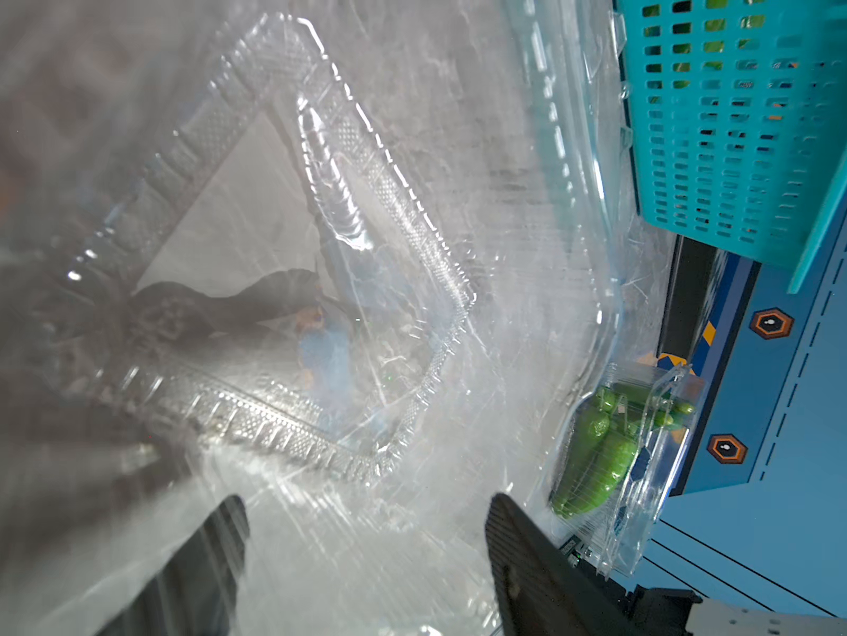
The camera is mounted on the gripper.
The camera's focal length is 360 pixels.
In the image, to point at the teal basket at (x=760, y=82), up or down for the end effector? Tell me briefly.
Should be up.

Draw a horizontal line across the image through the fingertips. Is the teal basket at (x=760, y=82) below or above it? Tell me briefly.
The teal basket at (x=760, y=82) appears above the fingertips in the image.

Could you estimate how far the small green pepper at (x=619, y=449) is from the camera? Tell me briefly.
That's 0.305 metres.

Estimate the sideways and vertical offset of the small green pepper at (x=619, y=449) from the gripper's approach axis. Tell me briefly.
It's 0.213 metres right and 0.147 metres down.

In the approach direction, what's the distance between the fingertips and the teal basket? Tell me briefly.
About 0.142 metres.

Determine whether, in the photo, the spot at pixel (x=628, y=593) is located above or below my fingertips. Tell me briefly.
In the photo, the spot at pixel (x=628, y=593) is below the fingertips.

